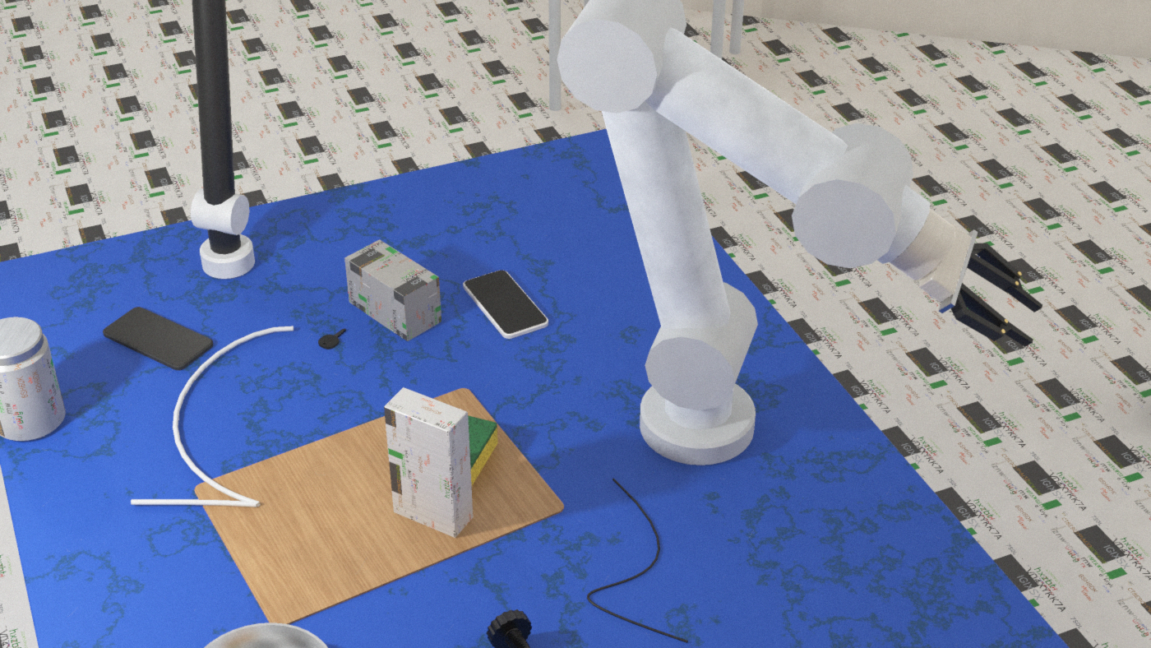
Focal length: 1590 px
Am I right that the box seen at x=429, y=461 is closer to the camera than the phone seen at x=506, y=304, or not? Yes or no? Yes
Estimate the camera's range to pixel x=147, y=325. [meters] 2.15 m
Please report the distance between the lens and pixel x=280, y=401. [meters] 2.04 m
